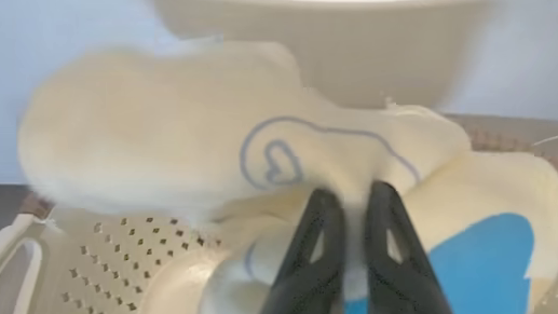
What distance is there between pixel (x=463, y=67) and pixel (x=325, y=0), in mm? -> ~77 millimetres
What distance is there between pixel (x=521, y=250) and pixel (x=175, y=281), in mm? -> ~300 millimetres
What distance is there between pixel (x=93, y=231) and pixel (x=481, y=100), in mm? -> ~232 millimetres
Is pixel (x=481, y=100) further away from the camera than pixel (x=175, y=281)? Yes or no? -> no
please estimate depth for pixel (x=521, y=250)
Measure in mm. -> Depth: 118 millimetres.
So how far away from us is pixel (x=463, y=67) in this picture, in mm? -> Around 235 millimetres.
